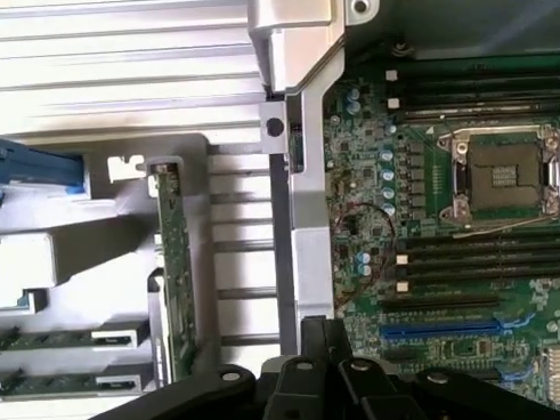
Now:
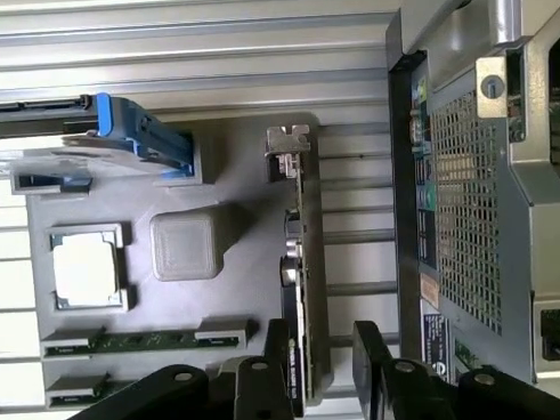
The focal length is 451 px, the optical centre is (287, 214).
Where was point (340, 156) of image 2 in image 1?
[230, 173]
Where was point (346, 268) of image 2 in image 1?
[234, 274]
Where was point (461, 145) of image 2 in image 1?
hidden
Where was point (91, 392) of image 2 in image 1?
[0, 385]
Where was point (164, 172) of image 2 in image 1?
[66, 188]
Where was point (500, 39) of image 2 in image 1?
[276, 88]
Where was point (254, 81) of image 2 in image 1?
[150, 105]
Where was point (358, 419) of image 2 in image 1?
hidden
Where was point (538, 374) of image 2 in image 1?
hidden
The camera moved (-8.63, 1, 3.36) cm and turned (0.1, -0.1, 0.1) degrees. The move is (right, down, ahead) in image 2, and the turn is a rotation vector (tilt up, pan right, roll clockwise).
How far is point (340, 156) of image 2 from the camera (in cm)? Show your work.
Same point in image 1: (230, 173)
Lens distortion: small
With the camera's turn undone = (230, 173) rotated by (-0.1, 0.1, -0.1) degrees = (231, 174)
Disparity in x = 231 − 340 = -109 px
Pixels from centre = 231 − 287 = -56 px
Depth = (focal length × move right − pixels from centre × move ahead) / disparity = (451 × (-8.63) − (-56) × 3.36) / (-109) = (-3892.13 − (-188.16)) / (-109) = -3703.97 / (-109) = 34.0 cm
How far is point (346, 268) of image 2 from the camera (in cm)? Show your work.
Same point in image 1: (234, 274)
Lens distortion: small
With the camera's turn undone = (234, 274) rotated by (-0.1, 0.1, -0.1) degrees = (235, 275)
Disparity in x = 235 − 346 = -111 px
Pixels from centre = 235 − 287 = -52 px
Depth = (focal length × move right − pixels from centre × move ahead) / disparity = (451 × (-8.63) − (-52) × 3.36) / (-111) = (-3892.13 − (-174.72)) / (-111) = -3717.41 / (-111) = 33.5 cm
